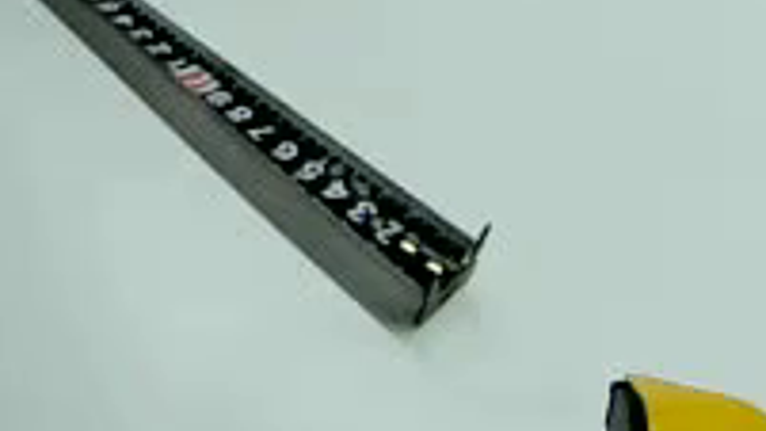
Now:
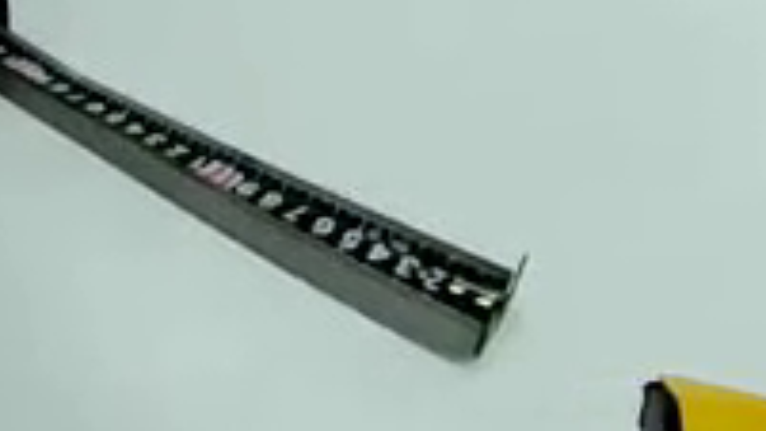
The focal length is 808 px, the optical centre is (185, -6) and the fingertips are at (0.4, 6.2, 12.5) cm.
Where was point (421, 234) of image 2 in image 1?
[385, 180]
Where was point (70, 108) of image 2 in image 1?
out of view
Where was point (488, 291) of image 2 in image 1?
[442, 258]
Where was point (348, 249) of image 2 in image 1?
[304, 181]
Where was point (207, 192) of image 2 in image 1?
[179, 95]
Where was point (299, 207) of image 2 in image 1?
[266, 127]
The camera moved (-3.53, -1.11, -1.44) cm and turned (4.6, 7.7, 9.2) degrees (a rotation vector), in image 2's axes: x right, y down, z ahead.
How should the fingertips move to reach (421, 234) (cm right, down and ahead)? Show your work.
In image 1: (385, 180)
Lens distortion: large, but it has little effect on this depth
Without the rotation = (385, 180) rotated by (-4.6, -7.7, -9.2) degrees = (308, 218)
Parallax in x = 308 − 421 = -113 px
Pixels from centre = 308 − 185 = 123 px
Depth = (focal length × move right − pixels from centre × move ahead) / parallax = (808 × (-3.53) − 123 × (-1.44)) / (-113) = (-2852.24 − (-177.12)) / (-113) = -2675.12 / (-113) = 23.7 cm
Right of the camera ≈ 7.3 cm
Down from the camera ≈ 7.4 cm
From the fingertips = (right, down, depth) − fingertips = (7.3, 7.4, 23.7) − (0.4, 6.2, 12.5) = (6.9, 1.2, 11.2) cm
Would the fingertips close on that exact spot? no
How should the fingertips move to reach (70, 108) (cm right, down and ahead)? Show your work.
In image 1: out of view, so can't triangulate
Depth ≈ 29.3 cm
Right of the camera = (x − centre x) × depth / focal length = (70 − 185) × 29.3 / 808 = -4.2 cm
Down from the camera = (y − centre y) × depth / focal length = (108 − (-6)) × 29.3 / 808 = 4.1 cm
From the fingertips = (right, down, depth) − fingertips = (-4.2, 4.1, 29.3) − (0.4, 6.2, 12.5) = (-4.6, -2.1, 16.8) cm
Would the fingertips close on that exact spot? no
